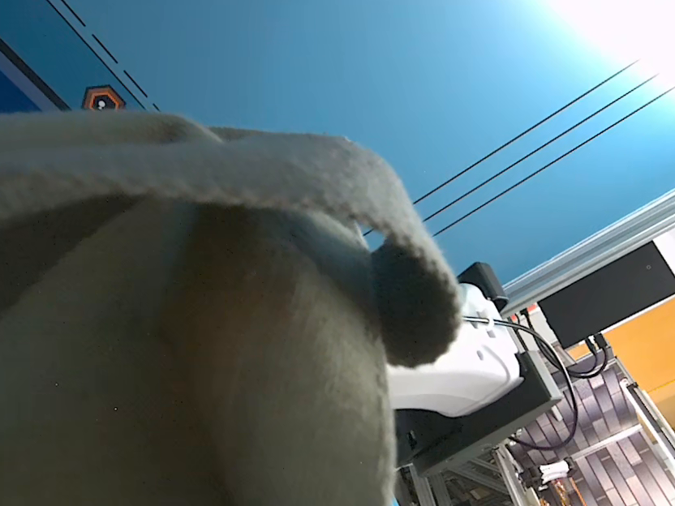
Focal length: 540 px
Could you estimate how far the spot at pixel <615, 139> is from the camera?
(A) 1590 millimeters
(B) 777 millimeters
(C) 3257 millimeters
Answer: B
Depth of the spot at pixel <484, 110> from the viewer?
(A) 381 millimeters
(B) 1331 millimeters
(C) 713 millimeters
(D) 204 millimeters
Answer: C
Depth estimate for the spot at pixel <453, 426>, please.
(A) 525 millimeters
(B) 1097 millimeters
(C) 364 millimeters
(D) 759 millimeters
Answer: C
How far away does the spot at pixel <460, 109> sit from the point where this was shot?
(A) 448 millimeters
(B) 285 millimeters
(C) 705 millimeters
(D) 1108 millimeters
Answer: C
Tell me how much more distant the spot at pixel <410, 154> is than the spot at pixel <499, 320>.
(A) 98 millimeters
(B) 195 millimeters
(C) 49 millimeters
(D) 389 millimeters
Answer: D
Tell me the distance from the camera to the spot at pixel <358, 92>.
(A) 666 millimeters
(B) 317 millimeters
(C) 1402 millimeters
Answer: A
